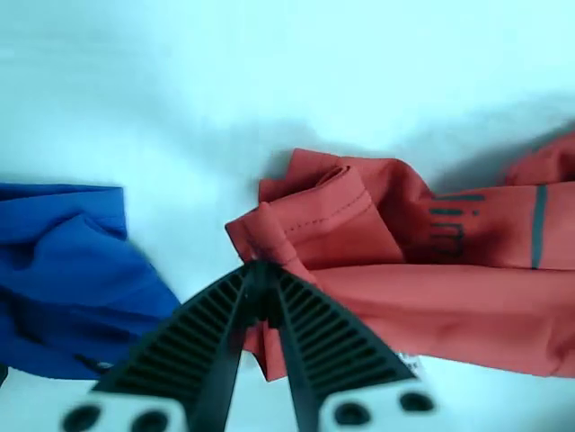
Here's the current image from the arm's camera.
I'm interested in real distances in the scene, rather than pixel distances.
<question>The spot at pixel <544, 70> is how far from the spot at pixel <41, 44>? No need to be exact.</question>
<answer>It comes to 19 centimeters.</answer>
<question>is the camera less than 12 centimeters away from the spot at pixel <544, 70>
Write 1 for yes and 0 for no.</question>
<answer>0</answer>
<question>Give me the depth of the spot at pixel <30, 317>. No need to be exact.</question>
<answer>Estimated at 19 centimeters.</answer>
